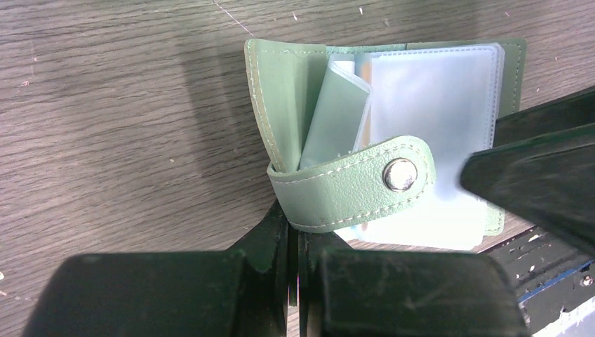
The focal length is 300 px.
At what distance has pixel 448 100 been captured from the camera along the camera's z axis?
13.4cm

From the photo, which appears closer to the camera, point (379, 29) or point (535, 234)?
point (379, 29)

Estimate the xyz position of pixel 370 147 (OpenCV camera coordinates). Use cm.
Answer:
(2.0, -0.6, 8.4)

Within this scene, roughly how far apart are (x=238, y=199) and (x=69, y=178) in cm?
6.9

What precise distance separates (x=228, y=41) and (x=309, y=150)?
0.197ft

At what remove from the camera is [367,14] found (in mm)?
148

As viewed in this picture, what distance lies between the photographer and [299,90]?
4.73 inches

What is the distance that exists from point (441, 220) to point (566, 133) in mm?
69

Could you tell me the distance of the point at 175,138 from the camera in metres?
0.131

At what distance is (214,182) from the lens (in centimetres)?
14.1

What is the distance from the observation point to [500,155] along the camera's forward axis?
0.313ft

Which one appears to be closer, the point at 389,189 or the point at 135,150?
the point at 389,189

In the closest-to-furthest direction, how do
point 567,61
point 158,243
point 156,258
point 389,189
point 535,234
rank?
point 156,258
point 389,189
point 158,243
point 567,61
point 535,234

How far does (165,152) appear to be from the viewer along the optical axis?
130 millimetres

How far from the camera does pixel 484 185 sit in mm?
100

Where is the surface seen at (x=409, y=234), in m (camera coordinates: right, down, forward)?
(0.056, 0.032, 0.150)

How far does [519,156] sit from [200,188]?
4.83 inches
